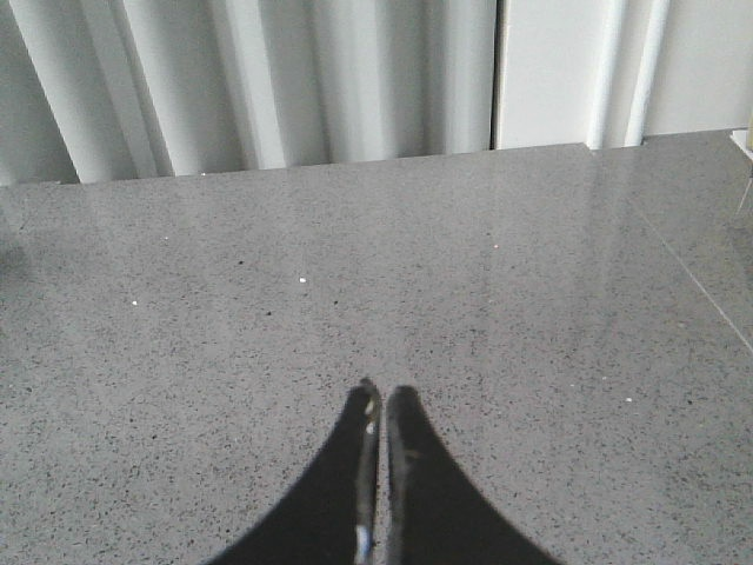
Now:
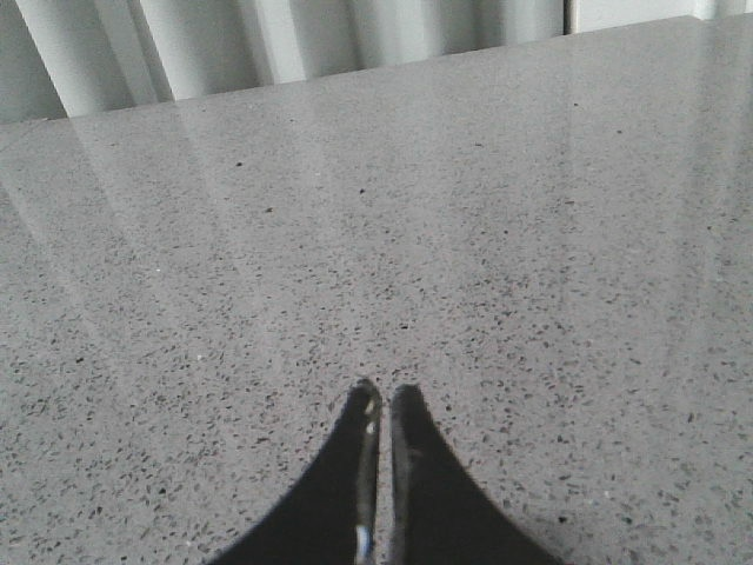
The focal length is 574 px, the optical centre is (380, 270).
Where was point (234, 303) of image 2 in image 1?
[252, 396]
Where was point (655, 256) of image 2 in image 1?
[515, 380]
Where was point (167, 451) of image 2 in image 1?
[224, 504]
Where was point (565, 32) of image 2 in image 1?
[491, 147]
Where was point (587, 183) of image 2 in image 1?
[485, 313]
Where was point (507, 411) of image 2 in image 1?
hidden
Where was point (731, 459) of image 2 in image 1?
[526, 519]
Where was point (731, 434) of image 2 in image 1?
[529, 505]
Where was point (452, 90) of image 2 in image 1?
[401, 199]
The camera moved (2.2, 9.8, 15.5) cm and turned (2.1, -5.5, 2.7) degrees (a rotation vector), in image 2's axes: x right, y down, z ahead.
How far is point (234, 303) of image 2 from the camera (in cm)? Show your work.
Same point in image 1: (252, 396)
Lens distortion: small
Corrected for the turn = (252, 396) rotated by (-2.1, 5.5, -2.7) degrees = (314, 421)
Parallax in y = 421 - 303 = 118 px
Pixels from centre = 421 - 270 = 151 px
Depth = (focal length * move down - pixels from centre * move ahead) / parallax = (574 * 9.8 - 151 * 15.5) / 118 = (5625.2 - 2340.5) / 118 = 3284.7 / 118 = 27.8 cm
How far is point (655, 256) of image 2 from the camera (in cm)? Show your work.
Same point in image 1: (515, 380)
Lens distortion: small
Corrected for the turn = (515, 380) rotated by (-2.1, 5.5, -2.7) degrees = (582, 397)
Parallax in y = 397 - 256 = 141 px
Pixels from centre = 397 - 270 = 127 px
Depth = (focal length * move down - pixels from centre * move ahead) / parallax = (574 * 9.8 - 127 * 15.5) / 141 = (5625.2 - 1968.5) / 141 = 3656.7 / 141 = 25.9 cm
